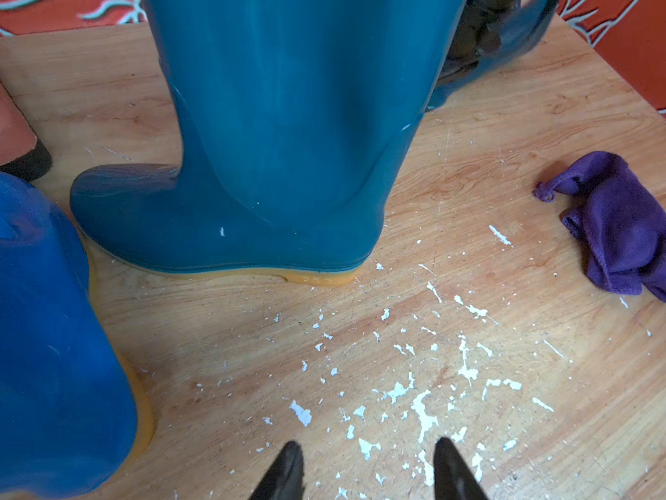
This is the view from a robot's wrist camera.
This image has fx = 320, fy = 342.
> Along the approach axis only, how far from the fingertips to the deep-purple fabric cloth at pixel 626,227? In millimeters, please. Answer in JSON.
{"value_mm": 240}
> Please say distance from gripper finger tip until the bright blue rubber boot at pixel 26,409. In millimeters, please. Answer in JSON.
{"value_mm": 143}
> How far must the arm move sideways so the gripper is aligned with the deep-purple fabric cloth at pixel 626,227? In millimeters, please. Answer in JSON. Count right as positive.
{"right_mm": 260}
